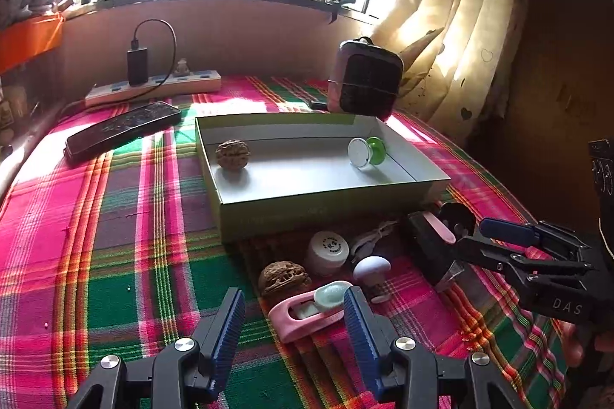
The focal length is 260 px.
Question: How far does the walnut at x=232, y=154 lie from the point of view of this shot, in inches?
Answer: It's roughly 9 inches from the lens.

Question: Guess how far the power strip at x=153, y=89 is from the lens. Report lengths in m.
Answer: The depth is 0.36 metres.

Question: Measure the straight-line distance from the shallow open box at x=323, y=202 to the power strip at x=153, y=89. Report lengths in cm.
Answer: Around 38 centimetres.

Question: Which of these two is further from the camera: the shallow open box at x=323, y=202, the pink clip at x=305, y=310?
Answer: The shallow open box lies farther out.

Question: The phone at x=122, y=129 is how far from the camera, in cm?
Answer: Approximately 26 centimetres.

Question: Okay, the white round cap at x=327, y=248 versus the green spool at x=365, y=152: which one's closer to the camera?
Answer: Closer: the white round cap

